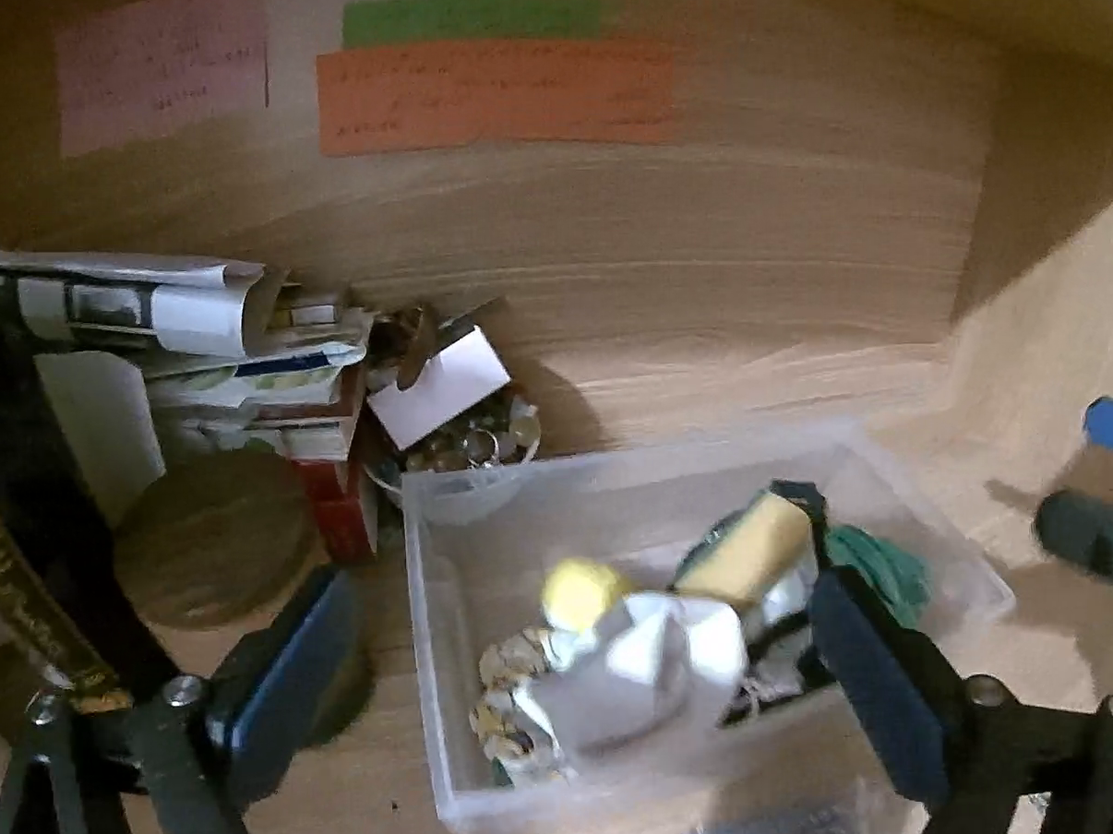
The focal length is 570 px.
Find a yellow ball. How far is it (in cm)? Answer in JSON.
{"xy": [580, 592], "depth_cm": 24.5}
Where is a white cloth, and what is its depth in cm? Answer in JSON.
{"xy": [659, 666], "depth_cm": 17.3}
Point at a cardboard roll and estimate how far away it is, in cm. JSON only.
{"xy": [216, 537], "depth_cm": 16.7}
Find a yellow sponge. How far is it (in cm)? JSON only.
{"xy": [756, 551], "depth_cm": 23.5}
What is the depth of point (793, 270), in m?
0.392
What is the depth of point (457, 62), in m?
0.261
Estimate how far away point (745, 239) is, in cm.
36.9
